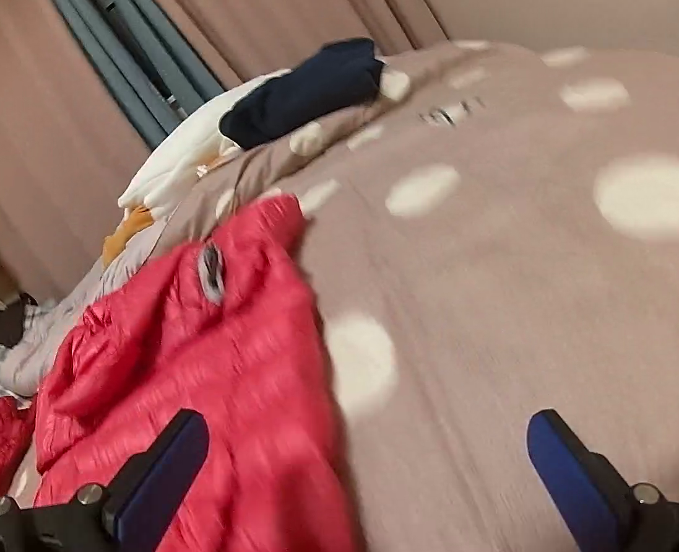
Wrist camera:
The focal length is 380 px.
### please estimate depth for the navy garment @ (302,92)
24.9 inches

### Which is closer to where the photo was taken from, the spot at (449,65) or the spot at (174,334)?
the spot at (174,334)

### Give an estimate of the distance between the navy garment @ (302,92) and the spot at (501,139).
18.2 inches

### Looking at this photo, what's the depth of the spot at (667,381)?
3.3 inches

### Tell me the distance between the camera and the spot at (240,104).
26.3 inches

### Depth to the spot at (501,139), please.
11.0 inches

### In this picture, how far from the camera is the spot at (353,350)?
7.3 inches

